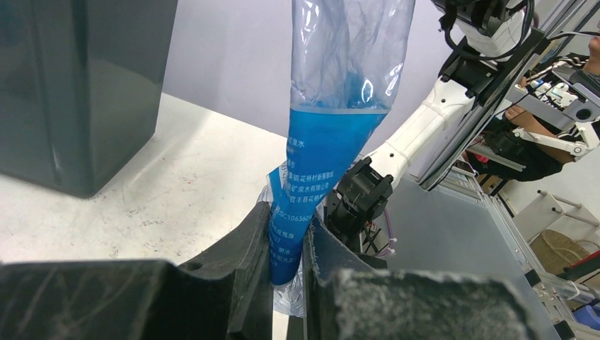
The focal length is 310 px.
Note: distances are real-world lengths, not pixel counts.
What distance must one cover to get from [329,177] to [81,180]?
0.45 meters

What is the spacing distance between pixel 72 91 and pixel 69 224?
194 mm

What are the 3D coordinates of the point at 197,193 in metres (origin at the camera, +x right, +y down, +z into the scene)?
(-0.177, 0.034, 0.539)

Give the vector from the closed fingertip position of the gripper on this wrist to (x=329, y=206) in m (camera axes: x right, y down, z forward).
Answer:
(0.067, 0.048, 0.458)

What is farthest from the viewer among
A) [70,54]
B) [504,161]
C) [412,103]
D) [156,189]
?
[504,161]

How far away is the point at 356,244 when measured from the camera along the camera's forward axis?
1.855 ft

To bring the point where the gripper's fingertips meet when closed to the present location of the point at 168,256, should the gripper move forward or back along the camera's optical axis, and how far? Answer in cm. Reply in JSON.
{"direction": "forward", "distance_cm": 28.3}

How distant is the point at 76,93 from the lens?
1.080 ft

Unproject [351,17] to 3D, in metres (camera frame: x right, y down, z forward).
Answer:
(0.014, -0.040, 0.078)

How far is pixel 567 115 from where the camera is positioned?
2.161 ft

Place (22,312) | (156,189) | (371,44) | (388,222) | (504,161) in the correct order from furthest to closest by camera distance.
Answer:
1. (504,161)
2. (388,222)
3. (156,189)
4. (371,44)
5. (22,312)

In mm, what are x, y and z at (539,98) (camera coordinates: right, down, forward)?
(549, -170, 688)

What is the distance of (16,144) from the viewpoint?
1.251ft

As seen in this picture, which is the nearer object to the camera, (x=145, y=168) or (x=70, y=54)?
(x=70, y=54)

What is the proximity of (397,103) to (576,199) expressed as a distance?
83.72 inches

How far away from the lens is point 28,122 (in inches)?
13.99

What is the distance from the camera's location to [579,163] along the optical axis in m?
2.07

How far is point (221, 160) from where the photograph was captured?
0.63 meters

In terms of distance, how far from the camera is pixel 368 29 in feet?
0.26

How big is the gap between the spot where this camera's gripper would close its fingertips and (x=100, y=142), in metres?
0.37

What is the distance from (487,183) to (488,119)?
42.76 inches

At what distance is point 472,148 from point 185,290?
56.76 inches

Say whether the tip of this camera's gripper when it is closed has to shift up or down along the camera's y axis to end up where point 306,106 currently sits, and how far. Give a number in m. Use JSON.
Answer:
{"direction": "up", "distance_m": 0.035}

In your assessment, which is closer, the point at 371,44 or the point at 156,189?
the point at 371,44

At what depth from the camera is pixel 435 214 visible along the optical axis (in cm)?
76.6

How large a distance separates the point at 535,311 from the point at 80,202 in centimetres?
85.7

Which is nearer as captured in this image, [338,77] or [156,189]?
[338,77]
